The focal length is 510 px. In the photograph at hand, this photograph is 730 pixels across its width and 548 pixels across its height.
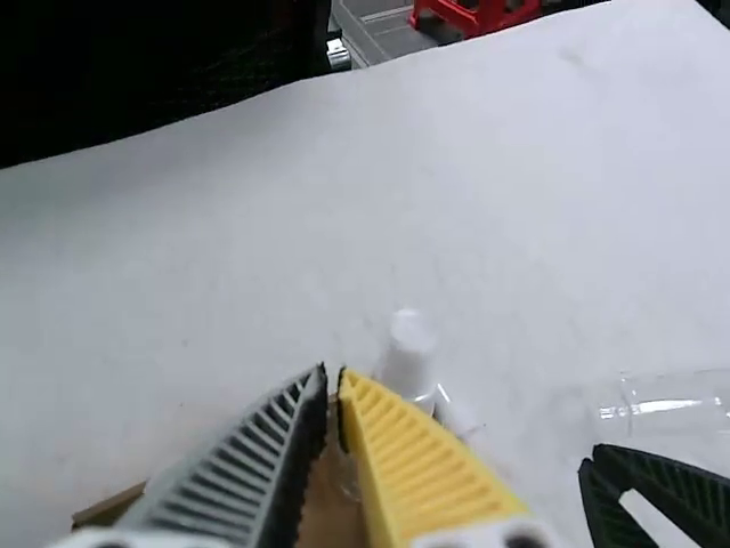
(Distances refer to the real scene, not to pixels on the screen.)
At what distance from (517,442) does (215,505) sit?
0.239 meters

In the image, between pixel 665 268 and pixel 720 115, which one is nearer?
pixel 665 268

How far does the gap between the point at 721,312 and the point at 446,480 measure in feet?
1.134

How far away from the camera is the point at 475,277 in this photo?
0.343 m

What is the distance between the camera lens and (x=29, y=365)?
0.278 meters

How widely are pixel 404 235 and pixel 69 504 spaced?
241mm

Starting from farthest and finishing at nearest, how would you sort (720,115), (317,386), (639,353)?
(720,115)
(639,353)
(317,386)

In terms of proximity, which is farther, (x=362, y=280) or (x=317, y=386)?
(x=362, y=280)

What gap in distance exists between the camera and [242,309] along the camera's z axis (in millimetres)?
309

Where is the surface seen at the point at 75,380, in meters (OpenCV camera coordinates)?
(-0.154, 0.056, 0.277)

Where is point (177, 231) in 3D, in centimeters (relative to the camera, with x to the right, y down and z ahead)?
(-11.9, -2.8, 33.2)

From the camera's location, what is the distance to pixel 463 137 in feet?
1.336

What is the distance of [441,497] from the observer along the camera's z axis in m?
0.088

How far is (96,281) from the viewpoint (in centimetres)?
30.7

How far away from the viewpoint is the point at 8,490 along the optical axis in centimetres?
24.7

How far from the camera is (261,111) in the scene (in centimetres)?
39.4

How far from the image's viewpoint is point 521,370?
1.026ft

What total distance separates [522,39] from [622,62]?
0.095m

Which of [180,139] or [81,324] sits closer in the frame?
[81,324]

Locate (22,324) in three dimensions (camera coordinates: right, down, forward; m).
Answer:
(-0.191, 0.028, 0.289)

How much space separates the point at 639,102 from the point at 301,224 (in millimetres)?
326

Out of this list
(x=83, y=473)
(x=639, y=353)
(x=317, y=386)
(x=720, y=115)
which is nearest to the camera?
(x=317, y=386)

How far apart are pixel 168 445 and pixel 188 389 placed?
0.030 meters
